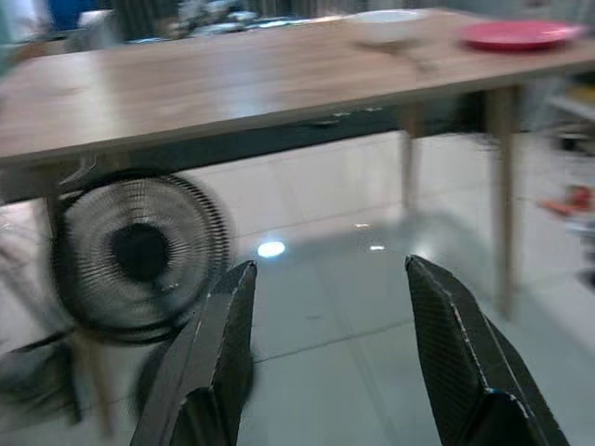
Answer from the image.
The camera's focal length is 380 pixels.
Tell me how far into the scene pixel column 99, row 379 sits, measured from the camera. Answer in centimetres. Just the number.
74.6
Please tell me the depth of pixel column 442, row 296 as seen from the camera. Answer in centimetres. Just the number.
8.3
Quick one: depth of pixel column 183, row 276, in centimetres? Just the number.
68.3
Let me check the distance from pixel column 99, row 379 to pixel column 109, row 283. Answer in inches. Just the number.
9.8
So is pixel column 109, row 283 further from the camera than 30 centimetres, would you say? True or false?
True.
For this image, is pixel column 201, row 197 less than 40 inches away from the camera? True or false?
True.
